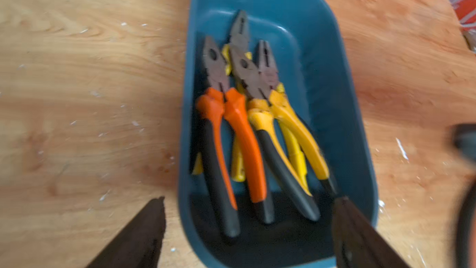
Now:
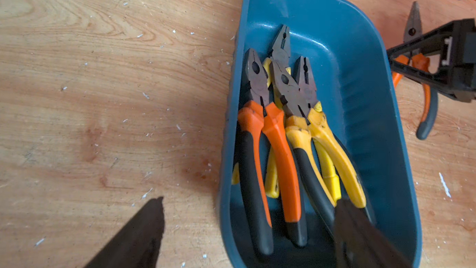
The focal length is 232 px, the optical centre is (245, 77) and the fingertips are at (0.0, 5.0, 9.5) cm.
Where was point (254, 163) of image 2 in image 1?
[215, 150]
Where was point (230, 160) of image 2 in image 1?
[187, 150]
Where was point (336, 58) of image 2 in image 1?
[296, 39]
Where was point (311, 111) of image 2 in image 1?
[272, 93]
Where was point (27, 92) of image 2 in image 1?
out of view
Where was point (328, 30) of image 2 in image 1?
[287, 13]
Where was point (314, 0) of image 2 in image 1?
out of view
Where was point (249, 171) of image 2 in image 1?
[210, 159]
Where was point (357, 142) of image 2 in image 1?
[318, 118]
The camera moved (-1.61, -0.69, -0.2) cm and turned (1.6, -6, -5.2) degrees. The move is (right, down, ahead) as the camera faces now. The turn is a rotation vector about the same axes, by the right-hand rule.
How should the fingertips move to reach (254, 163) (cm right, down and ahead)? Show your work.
In image 1: (215, 150)
Lens distortion: small
Corrected for the turn = (215, 150) rotated by (-1.6, 6, 5.2) degrees = (233, 155)
Shift in x = 233 - 254 = -21 px
Pixels from centre = 233 - 245 = -12 px
Depth = (focal length * move right - pixels from centre * move ahead) / shift = (232 * (-1.61) - (-12) * (-0.2)) / (-21) = (-373.52 - 2.4) / (-21) = -375.92 / (-21) = 17.9 cm
Right of the camera ≈ 0.7 cm
Down from the camera ≈ 6.2 cm
From the fingertips = (right, down, depth) - fingertips = (0.7, 6.2, 17.9) - (0.0, 5.0, 9.5) = (0.7, 1.2, 8.4) cm
Between the fingers? no
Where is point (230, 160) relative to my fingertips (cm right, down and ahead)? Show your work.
In image 1: (187, 150)
Lens distortion: small
Corrected for the turn = (187, 150) rotated by (-1.6, 6, 5.2) degrees = (205, 151)
Shift in x = 205 - 230 = -25 px
Pixels from centre = 205 - 245 = -40 px
Depth = (focal length * move right - pixels from centre * move ahead) / shift = (232 * (-1.61) - (-40) * (-0.2)) / (-25) = (-373.52 - 8) / (-25) = -381.52 / (-25) = 15.3 cm
Right of the camera ≈ -1.0 cm
Down from the camera ≈ 5.1 cm
From the fingertips = (right, down, depth) - fingertips = (-1.0, 5.1, 15.3) - (0.0, 5.0, 9.5) = (-1.0, 0.1, 5.8) cm
Between the fingers? no
